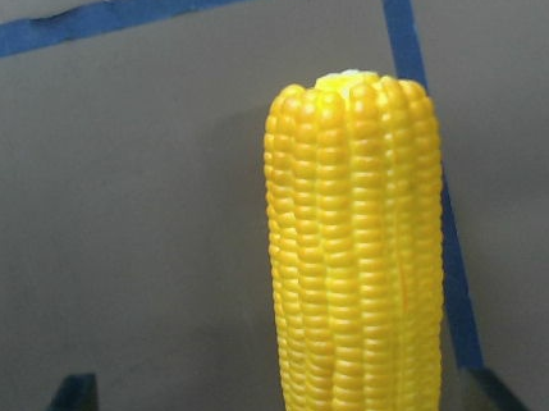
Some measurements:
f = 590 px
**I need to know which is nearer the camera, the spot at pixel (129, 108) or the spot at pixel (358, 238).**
spot at pixel (358, 238)

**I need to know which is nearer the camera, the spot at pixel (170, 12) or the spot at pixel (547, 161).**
spot at pixel (170, 12)

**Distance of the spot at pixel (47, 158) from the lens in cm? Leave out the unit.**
18.8

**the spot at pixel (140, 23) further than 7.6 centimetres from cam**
Yes.

